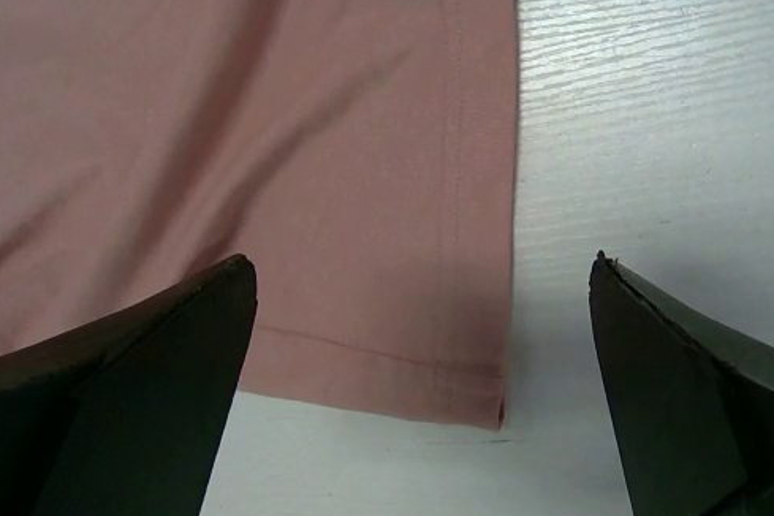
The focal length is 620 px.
How far in the gripper's pointing direction does the pink cloth at (228, 32) lie beyond the fingertips in millimetres?

~118 mm

Camera view: the pink cloth at (228, 32) left or right of the gripper?

left

